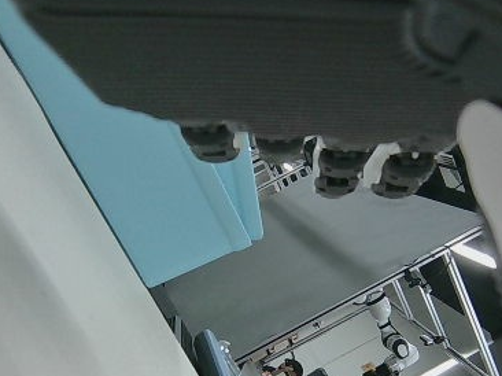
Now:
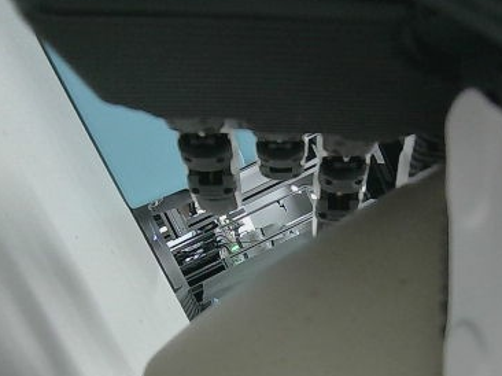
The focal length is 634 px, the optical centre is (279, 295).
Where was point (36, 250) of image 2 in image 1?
out of view
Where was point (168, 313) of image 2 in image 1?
out of view
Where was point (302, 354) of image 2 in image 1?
out of view
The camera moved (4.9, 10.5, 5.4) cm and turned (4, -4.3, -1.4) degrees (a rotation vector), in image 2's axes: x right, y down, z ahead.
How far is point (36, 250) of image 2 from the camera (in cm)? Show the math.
Match in image 1: out of view, so can't triangulate
Depth ≈ 24.8 cm
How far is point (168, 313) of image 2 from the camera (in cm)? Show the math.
Match in image 1: out of view, so can't triangulate
Depth ≈ 47.0 cm
